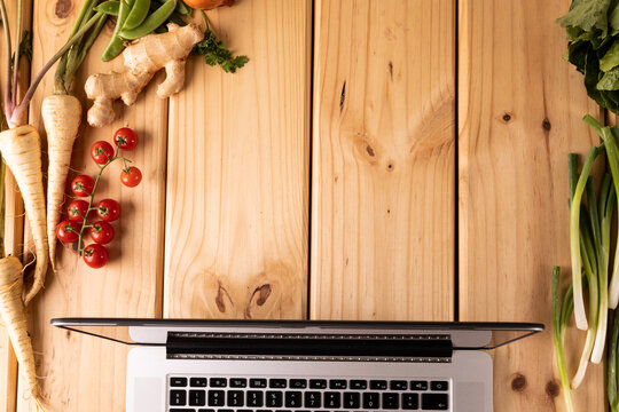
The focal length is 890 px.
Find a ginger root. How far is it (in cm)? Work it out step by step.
Pixel: (142, 71)
Endpoints: (88, 111), (201, 30)
Size in the image = √((201 − 88)² + (111 − 30)²) = 139 px
Real size ≈ 12.6 cm
Depth = focal length × real size / size in the image = 890 × 12.6 / 139 = 80.7 cm
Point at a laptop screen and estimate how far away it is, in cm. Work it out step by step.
Pixel: (302, 332)
Endpoints: (51, 322), (542, 329)
Size in the image = √((542 − 51)² + (329 − 322)²) = 491 px
Real size ≈ 41.4 cm
Depth = focal length × real size / size in the image = 890 × 41.4 / 491 = 75.0 cm
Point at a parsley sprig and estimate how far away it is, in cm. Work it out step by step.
Pixel: (218, 52)
Endpoints: (201, 10), (235, 69)
Size in the image = √((235 − 201)² + (69 − 10)²) = 68 px
Real size ≈ 6.2 cm
Depth = focal length × real size / size in the image = 890 × 6.2 / 68 = 81.1 cm
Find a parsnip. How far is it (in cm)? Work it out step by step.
Pixel: (60, 155)
Endpoints: (53, 267), (62, 95)
Size in the image = √((62 − 53)² + (267 − 95)²) = 172 px
Real size ≈ 15.7 cm
Depth = focal length × real size / size in the image = 890 × 15.7 / 172 = 81.2 cm
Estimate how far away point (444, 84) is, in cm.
82.5
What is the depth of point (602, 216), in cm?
80.0
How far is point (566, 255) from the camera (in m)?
0.81
